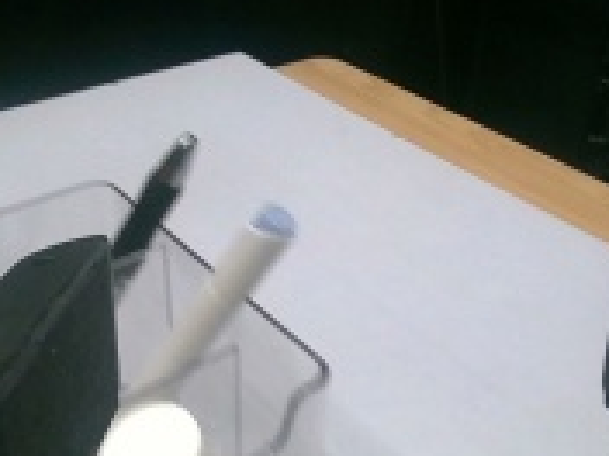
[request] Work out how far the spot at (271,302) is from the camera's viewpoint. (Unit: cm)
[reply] 37.8 cm
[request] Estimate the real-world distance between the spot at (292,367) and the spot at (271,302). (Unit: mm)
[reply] 174 mm
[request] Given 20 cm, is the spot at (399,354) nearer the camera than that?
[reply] no
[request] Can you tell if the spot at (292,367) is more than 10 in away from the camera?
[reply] no
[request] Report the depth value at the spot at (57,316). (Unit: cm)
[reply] 7.6 cm
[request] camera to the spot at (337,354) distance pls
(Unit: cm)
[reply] 34.8 cm
